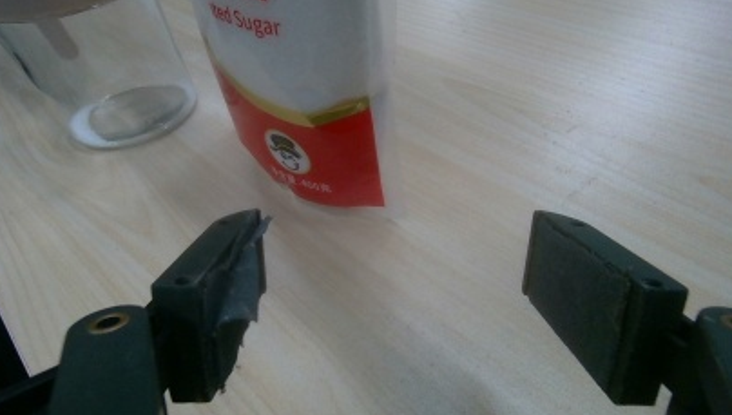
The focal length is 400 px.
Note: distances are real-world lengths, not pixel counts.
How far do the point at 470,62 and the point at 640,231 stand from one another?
0.152 m

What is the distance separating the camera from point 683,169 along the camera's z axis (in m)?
0.189

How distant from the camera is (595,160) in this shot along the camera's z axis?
0.196 meters

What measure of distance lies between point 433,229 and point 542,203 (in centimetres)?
5.2

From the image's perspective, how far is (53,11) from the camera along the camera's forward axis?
0.167m

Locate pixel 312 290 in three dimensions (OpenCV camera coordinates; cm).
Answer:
(-2.1, 3.3, 15.6)

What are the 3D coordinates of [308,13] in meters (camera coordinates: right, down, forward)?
(-0.016, -0.053, 0.107)

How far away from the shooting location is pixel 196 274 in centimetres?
6.8

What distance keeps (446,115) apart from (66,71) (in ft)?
0.651

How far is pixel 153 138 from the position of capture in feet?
0.759

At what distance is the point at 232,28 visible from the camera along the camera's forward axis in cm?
12.4

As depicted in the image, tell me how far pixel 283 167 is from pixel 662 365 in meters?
0.134

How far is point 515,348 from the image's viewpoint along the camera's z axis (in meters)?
0.137

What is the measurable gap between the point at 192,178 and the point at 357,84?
0.407 feet

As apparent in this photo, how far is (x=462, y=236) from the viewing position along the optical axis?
0.171 m

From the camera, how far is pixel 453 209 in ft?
0.593

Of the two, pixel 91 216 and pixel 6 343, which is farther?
pixel 91 216

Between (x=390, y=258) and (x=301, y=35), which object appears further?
(x=390, y=258)

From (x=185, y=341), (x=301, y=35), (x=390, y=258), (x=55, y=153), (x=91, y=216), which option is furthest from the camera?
(x=55, y=153)

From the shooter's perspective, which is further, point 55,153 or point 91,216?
point 55,153

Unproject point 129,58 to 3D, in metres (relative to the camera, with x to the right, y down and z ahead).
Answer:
(-0.122, -0.077, 0.199)

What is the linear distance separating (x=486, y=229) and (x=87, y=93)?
21.0 cm

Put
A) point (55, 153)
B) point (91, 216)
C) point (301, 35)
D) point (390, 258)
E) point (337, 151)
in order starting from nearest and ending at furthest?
point (301, 35)
point (337, 151)
point (390, 258)
point (91, 216)
point (55, 153)
